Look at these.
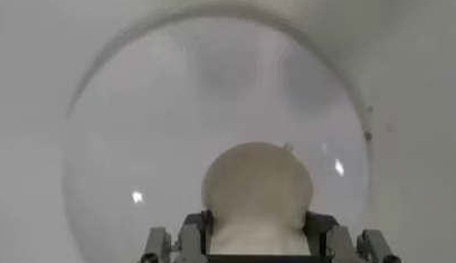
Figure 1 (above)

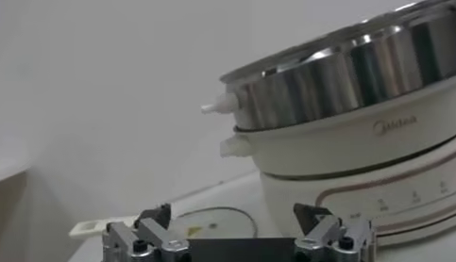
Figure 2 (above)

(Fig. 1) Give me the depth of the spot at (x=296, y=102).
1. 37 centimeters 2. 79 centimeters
1

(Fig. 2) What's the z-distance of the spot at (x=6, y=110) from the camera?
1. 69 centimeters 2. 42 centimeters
1

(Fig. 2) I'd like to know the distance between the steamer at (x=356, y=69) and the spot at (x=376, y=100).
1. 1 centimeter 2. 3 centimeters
2

